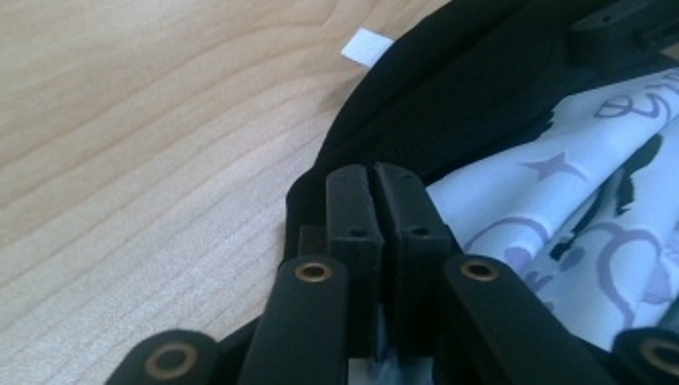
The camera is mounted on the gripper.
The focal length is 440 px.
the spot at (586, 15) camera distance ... 6.4 in
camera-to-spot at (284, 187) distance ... 5.6 in
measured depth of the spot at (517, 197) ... 4.1 in
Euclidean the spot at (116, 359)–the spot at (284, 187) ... 2.6 in
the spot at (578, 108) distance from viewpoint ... 5.4 in
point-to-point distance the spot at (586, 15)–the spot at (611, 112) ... 2.6 in
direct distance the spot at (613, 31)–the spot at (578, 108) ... 1.3 in
